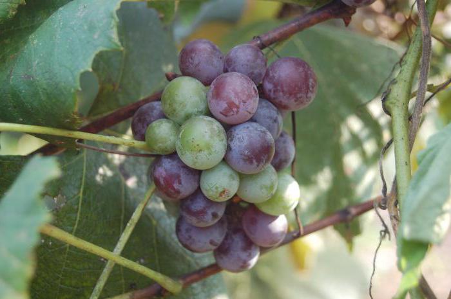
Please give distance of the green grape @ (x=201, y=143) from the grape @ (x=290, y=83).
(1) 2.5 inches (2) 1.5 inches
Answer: (2)
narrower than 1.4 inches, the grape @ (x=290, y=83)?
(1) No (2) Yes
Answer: (2)
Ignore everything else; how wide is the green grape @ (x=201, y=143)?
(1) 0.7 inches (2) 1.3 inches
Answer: (1)
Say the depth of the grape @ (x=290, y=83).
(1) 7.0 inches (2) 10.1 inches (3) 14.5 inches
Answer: (2)
